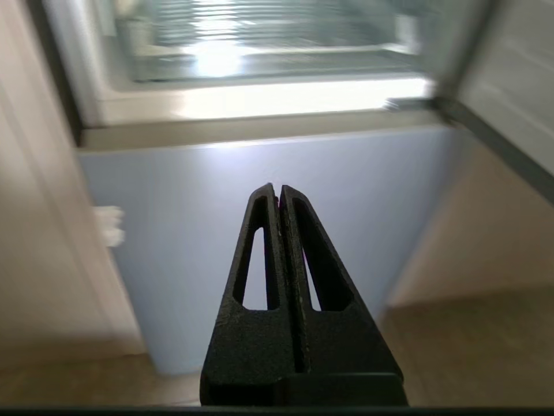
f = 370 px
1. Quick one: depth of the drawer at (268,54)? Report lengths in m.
about 0.589 m
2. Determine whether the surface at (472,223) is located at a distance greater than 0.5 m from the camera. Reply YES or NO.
YES
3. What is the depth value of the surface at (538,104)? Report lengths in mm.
about 461 mm
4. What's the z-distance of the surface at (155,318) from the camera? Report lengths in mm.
about 837 mm
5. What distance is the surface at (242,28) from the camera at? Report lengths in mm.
about 545 mm
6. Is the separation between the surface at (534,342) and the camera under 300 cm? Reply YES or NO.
YES
